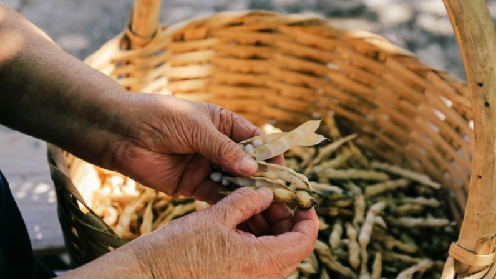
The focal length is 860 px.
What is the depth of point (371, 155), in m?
1.062
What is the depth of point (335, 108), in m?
1.061
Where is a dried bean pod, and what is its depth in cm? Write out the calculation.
Pixel: (406, 174)
Edges: (372, 162), (440, 185)
Size in pixels = sqrt((440 - 372)**2 + (185 - 162)**2) = 72 px
True size ~ 8.5 cm
Depth = focal length * true size / size in pixels = 860 * 8.5 / 72 = 101.5 cm
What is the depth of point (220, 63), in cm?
104.8
